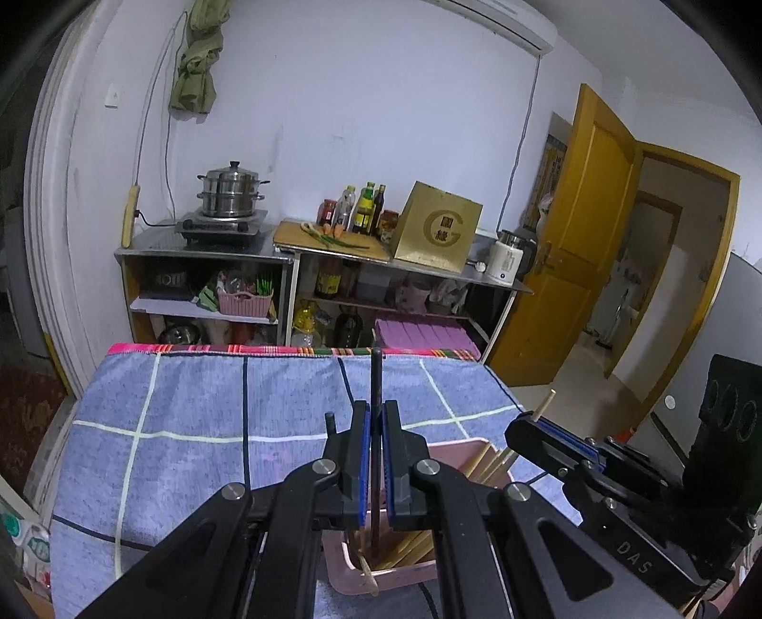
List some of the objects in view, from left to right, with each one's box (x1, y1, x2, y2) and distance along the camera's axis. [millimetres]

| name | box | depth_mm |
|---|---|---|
| stainless steel steamer pot | [198, 161, 270, 219] | 922 |
| pink plastic basket | [218, 291, 272, 318] | 1033 |
| wooden cutting board | [273, 220, 390, 263] | 1040 |
| pink plastic basket | [322, 438, 512, 595] | 178 |
| glass bottle | [352, 182, 375, 234] | 1349 |
| glass bottle | [367, 184, 385, 236] | 1332 |
| pink plastic basket | [375, 313, 481, 360] | 1441 |
| gold cardboard box | [390, 181, 482, 273] | 1054 |
| yellow wooden door | [489, 84, 642, 386] | 1300 |

